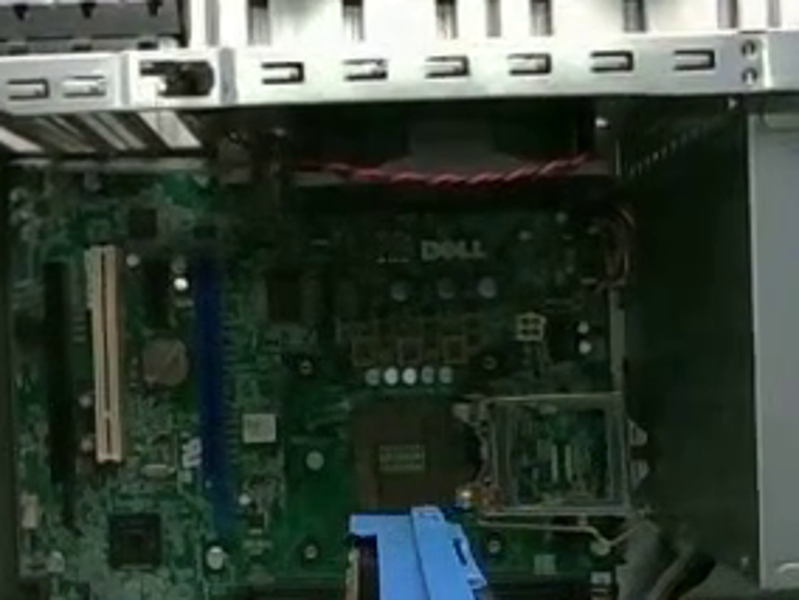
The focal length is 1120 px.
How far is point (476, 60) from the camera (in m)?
0.30
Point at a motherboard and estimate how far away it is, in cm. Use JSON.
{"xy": [251, 361], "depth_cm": 45.2}
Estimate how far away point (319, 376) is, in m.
0.45
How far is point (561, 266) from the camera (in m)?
0.45
